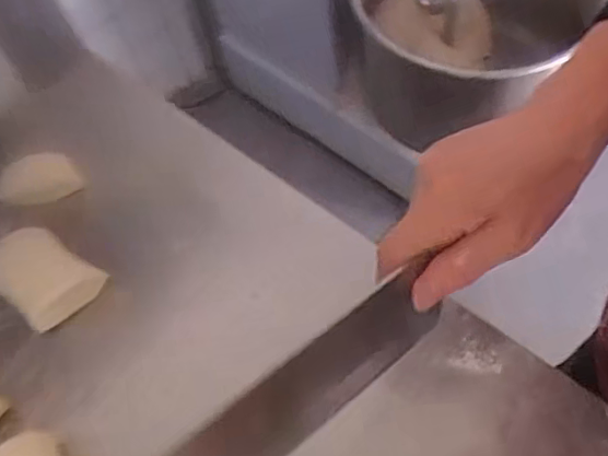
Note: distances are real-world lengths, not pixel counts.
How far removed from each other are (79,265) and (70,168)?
0.097m

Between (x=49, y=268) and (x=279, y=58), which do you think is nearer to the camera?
(x=49, y=268)

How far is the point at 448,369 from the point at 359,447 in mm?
79

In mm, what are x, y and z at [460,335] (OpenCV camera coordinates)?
(111, 75, 423)

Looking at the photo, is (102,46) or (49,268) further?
(102,46)

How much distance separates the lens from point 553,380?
1.306 ft

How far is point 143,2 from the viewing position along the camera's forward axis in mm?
1396

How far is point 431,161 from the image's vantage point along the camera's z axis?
1.042 feet

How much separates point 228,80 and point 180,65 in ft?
0.569

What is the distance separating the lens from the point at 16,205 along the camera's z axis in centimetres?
52.6

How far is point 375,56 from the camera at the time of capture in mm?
1170

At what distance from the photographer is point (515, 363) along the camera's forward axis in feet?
1.329

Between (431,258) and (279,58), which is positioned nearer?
(431,258)

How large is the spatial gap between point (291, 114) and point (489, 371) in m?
1.191

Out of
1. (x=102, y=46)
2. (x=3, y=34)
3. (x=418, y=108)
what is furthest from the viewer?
(x=102, y=46)

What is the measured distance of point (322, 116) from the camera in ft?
4.863

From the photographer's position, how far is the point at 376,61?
1.179 m

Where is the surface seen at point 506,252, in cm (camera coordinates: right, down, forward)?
(10.5, 1.2, 30.8)

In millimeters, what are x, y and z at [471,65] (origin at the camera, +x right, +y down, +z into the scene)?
(372, -359, 1315)

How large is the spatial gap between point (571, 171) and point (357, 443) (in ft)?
0.742

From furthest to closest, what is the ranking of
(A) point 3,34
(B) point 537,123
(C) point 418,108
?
(C) point 418,108, (A) point 3,34, (B) point 537,123

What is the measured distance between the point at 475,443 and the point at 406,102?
0.962 m

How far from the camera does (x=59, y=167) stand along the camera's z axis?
516 mm
